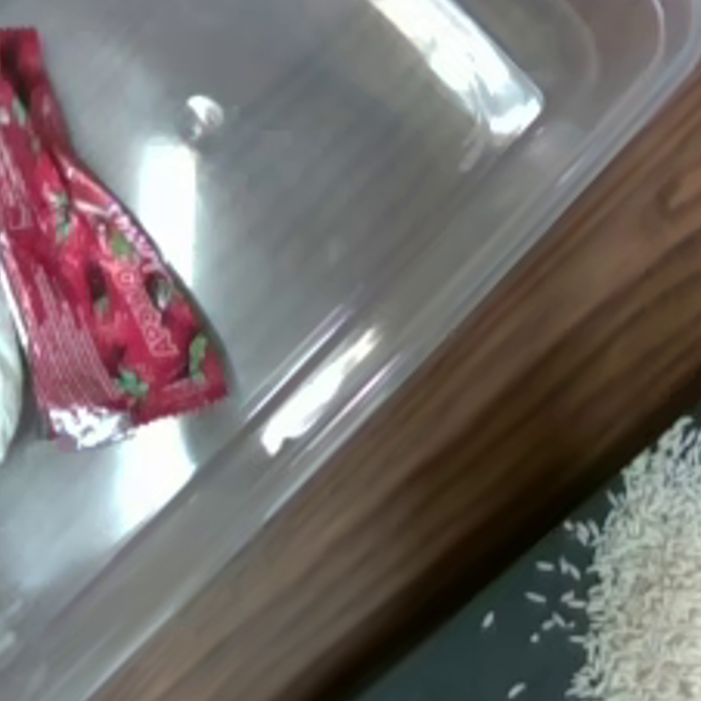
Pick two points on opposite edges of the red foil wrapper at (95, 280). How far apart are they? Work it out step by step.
Real size ≈ 12.9 cm
Edge pixels: (13, 32), (143, 423)
Size in pixels = sqrt((143 - 13)^2 + (423 - 32)^2) = 412 px
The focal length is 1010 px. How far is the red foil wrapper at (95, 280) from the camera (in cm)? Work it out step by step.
Distance from the camera = focal length * real size / size in pixels = 1010 * 12.9 / 412 = 31.6 cm
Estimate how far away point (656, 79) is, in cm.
22.9
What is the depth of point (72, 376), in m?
0.310
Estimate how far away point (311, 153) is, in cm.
33.2
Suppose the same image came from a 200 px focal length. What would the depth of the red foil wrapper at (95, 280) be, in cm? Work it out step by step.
Distance from the camera = focal length * real size / size in pixels = 200 * 12.9 / 412 = 6.3 cm
